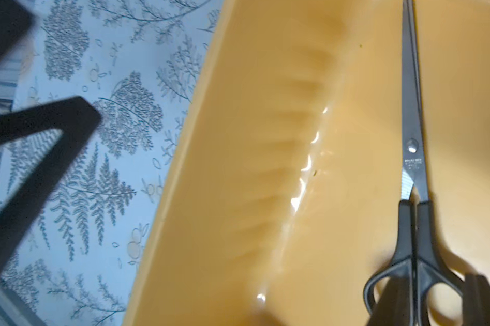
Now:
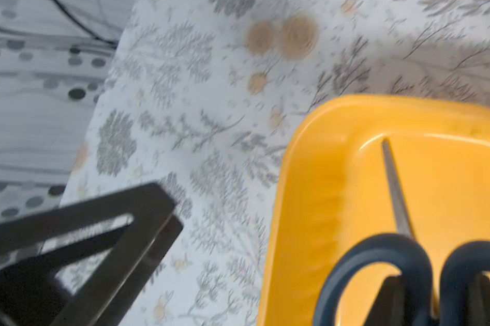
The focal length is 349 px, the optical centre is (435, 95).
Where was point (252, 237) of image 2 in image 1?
hidden
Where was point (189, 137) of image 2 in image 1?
[152, 23]
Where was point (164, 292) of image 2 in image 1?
[137, 225]
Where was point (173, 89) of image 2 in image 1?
out of view
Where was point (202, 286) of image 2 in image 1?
hidden
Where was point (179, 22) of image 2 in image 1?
out of view
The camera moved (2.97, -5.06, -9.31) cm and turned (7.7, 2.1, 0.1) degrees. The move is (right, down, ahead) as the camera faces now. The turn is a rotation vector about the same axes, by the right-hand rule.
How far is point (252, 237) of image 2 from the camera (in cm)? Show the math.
Same point in image 1: hidden, so can't triangulate
Depth by eye ≈ 29.1 cm
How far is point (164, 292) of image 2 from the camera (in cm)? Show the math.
Same point in image 1: (137, 225)
Lens distortion: small, but non-square pixels can throw off triangulation
Depth by eye ≈ 31.0 cm
